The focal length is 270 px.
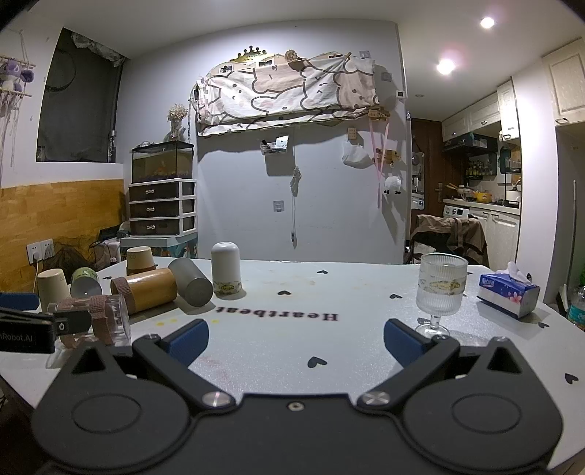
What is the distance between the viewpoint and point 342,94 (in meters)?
1.160

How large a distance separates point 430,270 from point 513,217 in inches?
77.04

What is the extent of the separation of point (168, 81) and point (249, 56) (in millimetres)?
522

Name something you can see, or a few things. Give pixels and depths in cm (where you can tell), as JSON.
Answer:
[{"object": "stemmed glass", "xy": [441, 292]}, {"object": "blue tissue pack", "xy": [508, 296], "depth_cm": 38.9}]

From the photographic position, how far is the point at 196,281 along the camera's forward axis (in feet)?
1.530

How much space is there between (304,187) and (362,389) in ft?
3.820

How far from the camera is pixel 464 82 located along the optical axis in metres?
1.639

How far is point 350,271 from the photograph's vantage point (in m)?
0.699

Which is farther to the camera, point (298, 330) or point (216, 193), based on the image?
point (216, 193)

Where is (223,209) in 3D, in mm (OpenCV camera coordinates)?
(-397, -237, 1404)

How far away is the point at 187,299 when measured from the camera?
46.8cm

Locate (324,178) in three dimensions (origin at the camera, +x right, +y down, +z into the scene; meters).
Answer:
(0.127, -0.370, 1.306)

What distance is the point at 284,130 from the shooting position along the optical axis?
126.6 cm

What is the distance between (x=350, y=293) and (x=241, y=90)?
3.987 ft

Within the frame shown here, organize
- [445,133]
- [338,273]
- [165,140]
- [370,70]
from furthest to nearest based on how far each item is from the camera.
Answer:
[445,133] → [165,140] → [370,70] → [338,273]

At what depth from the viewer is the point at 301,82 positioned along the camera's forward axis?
1175 mm

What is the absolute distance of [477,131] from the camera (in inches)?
85.87

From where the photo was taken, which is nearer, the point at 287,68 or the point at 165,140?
the point at 287,68
